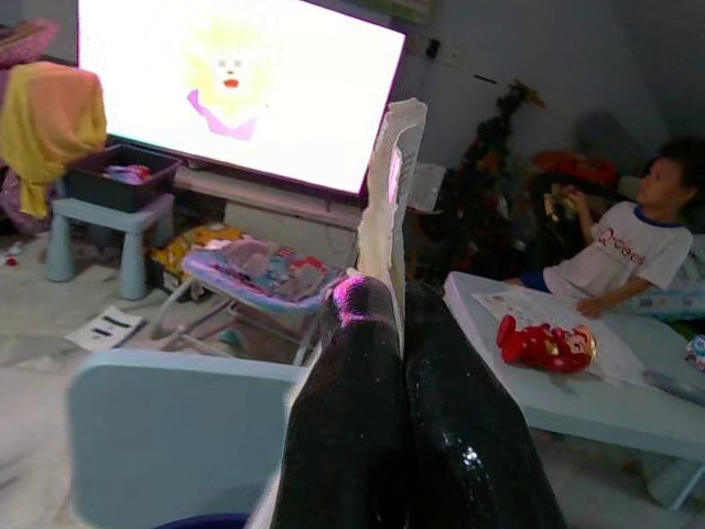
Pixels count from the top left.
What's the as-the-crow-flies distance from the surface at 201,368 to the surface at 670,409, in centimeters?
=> About 95.1 centimeters.
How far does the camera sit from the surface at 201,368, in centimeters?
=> About 40.9 centimeters.
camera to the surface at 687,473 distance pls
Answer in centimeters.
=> About 123.1 centimeters.
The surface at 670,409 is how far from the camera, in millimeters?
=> About 909 millimeters.
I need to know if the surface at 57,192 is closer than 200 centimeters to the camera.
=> Yes.
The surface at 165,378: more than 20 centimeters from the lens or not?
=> Yes.
